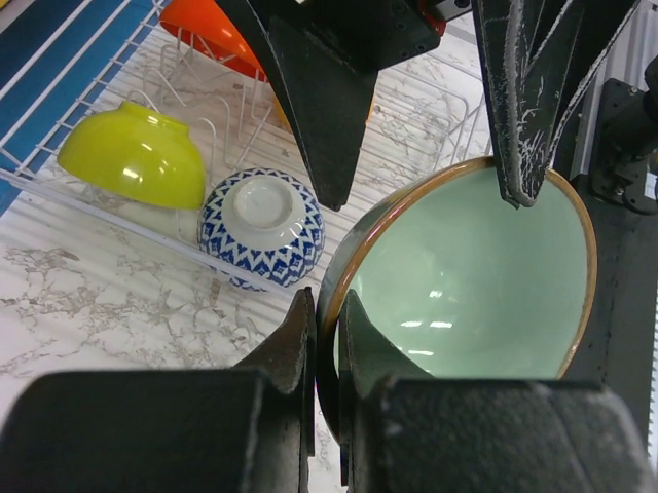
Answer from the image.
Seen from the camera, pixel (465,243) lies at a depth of 16.4 cm.
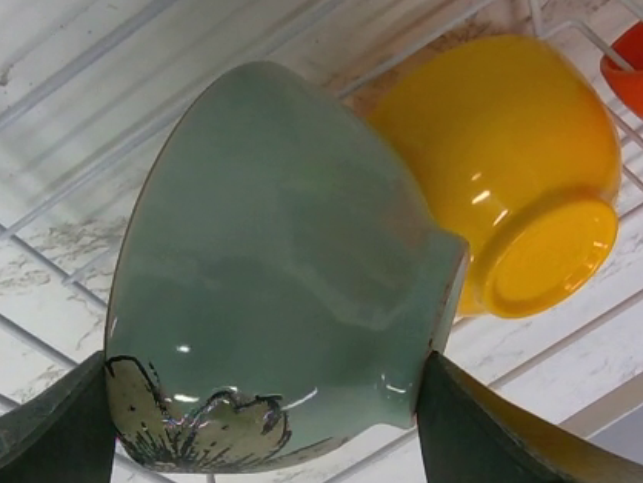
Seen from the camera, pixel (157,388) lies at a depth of 12.3 cm.
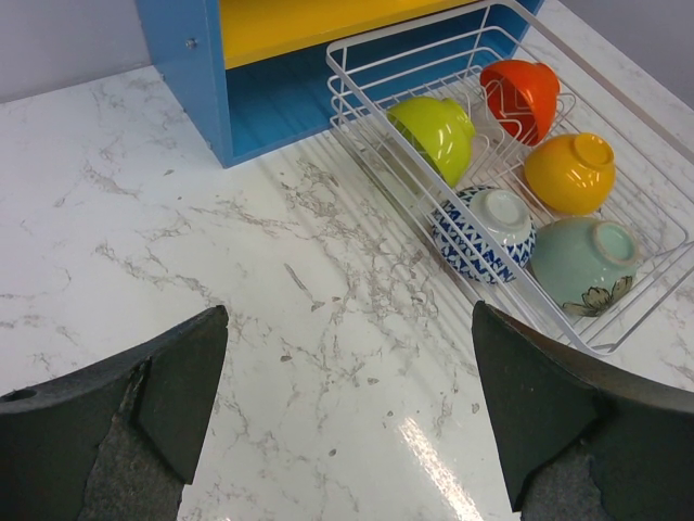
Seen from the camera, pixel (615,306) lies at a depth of 49.6 cm.
